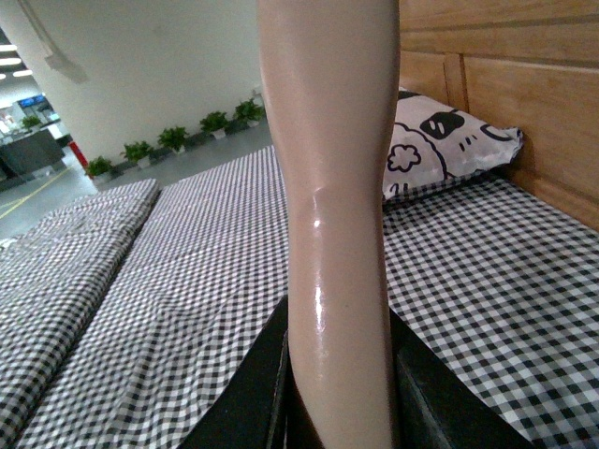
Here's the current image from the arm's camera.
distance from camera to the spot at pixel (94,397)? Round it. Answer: 25 inches
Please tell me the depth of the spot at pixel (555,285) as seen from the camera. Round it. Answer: 20 inches
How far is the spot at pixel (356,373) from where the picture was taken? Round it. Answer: 3 inches
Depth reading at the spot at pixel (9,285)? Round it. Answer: 40 inches
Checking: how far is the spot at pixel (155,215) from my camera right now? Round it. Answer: 53 inches
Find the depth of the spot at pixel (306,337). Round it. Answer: 3 inches
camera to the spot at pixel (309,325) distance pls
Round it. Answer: 3 inches
